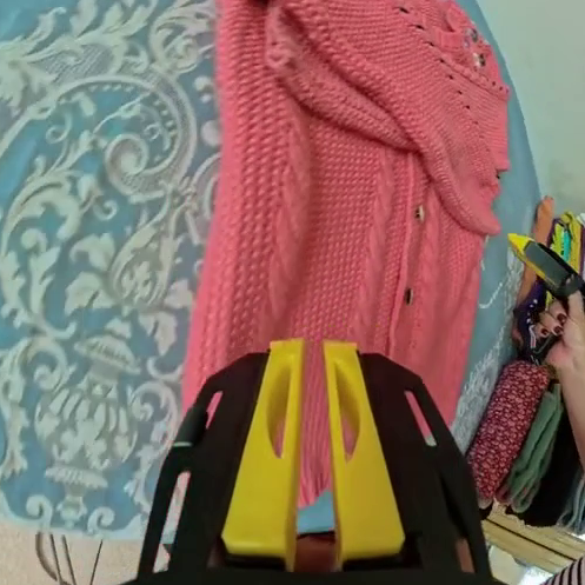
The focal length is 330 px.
How far is pixel (272, 187) located from pixel (565, 107)?
(1) 983 millimeters
(2) 1954 millimeters
(3) 495 millimeters
(1) 983 millimeters
How far does the camera sit from pixel (418, 489)?
(1) 11 millimeters
(2) 35 millimeters
(3) 20 millimeters
(4) 64 millimeters
(4) 64 millimeters
what is distance between pixel (338, 67) and pixel (21, 436)
(1) 4367 millimeters
(2) 912 millimeters
(3) 417 millimeters
(4) 1996 millimeters
(3) 417 millimeters
Along the viewing direction, how far away is pixel (387, 245)?
(1) 671 millimeters
(2) 1829 millimeters
(3) 1108 millimeters
(4) 407 millimeters
(4) 407 millimeters
What's the range from the camera to pixel (272, 187)?
(1) 39 millimeters
(2) 143 millimeters
(3) 75 millimeters
(4) 272 millimeters
(4) 272 millimeters
Depth of pixel (406, 106) from the viewer?
(1) 549 millimeters
(2) 877 millimeters
(3) 344 millimeters
(3) 344 millimeters
